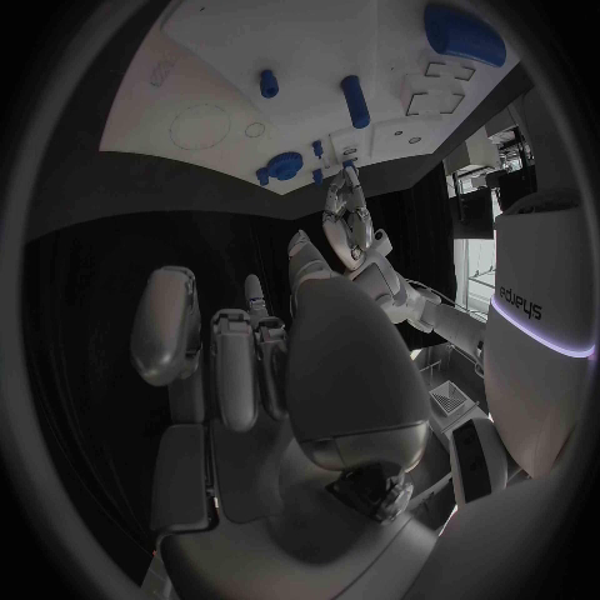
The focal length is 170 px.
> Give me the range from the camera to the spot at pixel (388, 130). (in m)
0.176
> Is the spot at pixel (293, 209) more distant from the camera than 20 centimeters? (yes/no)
yes
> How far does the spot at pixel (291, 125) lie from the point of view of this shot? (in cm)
14.3
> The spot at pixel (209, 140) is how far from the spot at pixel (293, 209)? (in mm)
491
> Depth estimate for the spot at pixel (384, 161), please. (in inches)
11.9
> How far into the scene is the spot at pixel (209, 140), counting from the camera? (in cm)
14.1
